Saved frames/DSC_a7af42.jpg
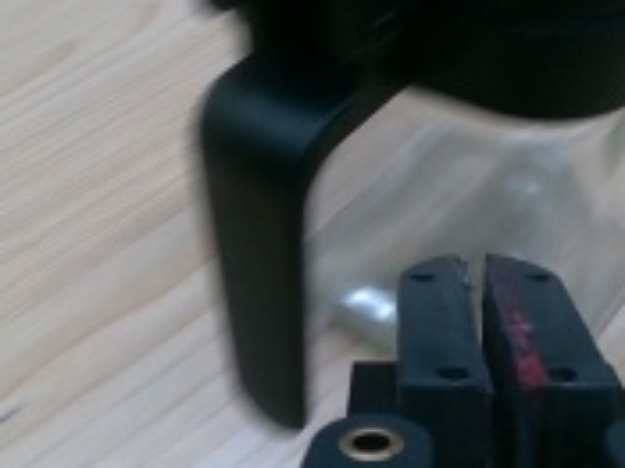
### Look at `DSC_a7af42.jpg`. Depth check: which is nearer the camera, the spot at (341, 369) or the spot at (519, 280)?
the spot at (519, 280)

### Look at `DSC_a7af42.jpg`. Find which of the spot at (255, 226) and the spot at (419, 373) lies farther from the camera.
the spot at (255, 226)

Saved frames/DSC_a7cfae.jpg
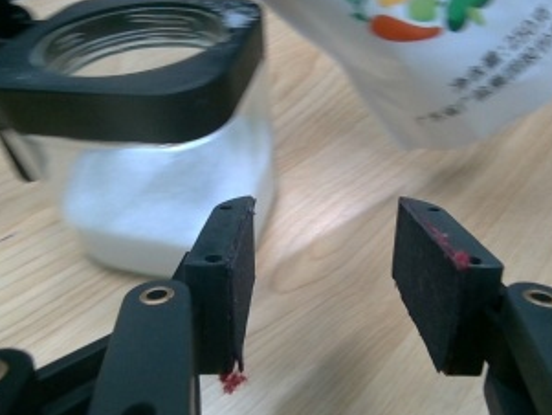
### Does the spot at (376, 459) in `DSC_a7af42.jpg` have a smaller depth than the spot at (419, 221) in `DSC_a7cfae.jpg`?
yes

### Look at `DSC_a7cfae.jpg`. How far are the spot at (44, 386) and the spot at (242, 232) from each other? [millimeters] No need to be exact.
43 mm

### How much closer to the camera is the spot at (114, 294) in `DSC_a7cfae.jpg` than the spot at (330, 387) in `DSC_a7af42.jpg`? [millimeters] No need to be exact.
54 mm

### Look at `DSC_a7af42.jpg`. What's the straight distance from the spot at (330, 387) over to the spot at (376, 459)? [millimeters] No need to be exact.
176 mm

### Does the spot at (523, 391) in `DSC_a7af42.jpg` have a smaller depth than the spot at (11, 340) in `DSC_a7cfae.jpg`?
yes

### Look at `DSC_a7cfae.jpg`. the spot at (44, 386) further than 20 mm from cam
yes

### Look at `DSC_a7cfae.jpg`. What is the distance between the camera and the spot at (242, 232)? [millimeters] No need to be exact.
85 mm

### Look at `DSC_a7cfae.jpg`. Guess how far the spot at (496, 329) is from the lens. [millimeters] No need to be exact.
74 mm

